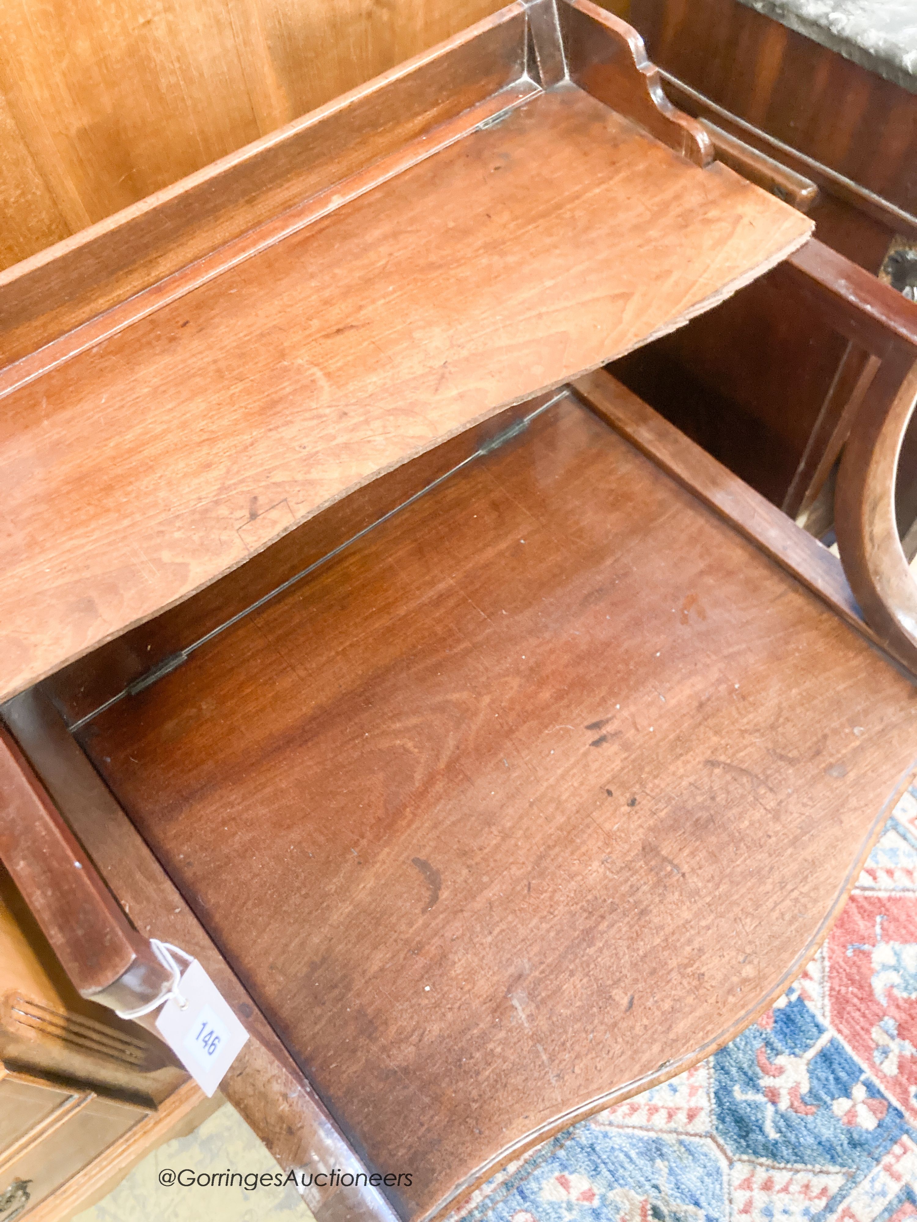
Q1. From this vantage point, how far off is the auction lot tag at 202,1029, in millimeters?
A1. 459 mm

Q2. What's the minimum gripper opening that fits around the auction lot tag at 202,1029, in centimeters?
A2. 3 cm

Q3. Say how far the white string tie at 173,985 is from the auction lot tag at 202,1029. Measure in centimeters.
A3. 3 cm

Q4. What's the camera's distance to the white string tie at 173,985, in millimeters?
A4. 438 mm

